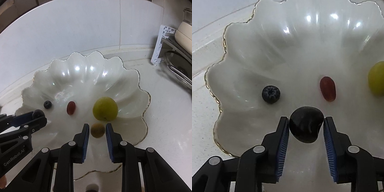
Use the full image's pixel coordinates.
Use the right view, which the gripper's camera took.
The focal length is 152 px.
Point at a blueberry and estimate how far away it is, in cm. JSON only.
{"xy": [271, 94], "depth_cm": 17.5}
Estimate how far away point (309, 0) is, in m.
0.208
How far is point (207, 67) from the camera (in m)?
0.207
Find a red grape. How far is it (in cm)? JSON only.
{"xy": [328, 91], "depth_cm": 18.5}
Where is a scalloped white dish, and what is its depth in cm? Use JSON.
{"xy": [308, 34], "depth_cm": 22.6}
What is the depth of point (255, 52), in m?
0.187
